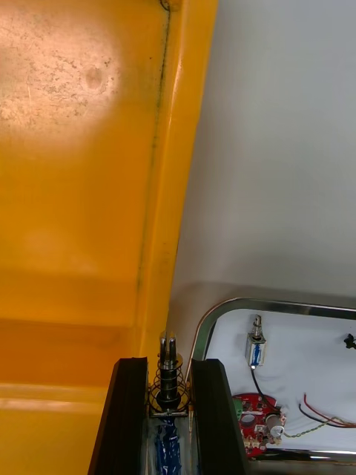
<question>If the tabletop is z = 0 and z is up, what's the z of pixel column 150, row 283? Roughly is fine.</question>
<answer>0.07 metres</answer>
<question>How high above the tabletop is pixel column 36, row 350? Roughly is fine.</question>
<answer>0.03 metres</answer>
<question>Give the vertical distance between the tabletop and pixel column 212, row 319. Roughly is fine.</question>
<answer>0.03 metres</answer>
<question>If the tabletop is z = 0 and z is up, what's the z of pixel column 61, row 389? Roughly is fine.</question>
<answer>0.07 metres</answer>
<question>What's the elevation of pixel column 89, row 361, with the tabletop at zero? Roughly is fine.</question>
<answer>0.04 metres</answer>
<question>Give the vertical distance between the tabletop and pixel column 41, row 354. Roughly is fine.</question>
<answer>0.03 metres</answer>
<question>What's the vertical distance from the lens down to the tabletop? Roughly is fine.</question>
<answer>0.23 metres</answer>
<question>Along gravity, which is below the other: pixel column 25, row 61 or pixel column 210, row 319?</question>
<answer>pixel column 25, row 61</answer>
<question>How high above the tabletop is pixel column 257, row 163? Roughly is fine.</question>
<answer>0.00 metres</answer>
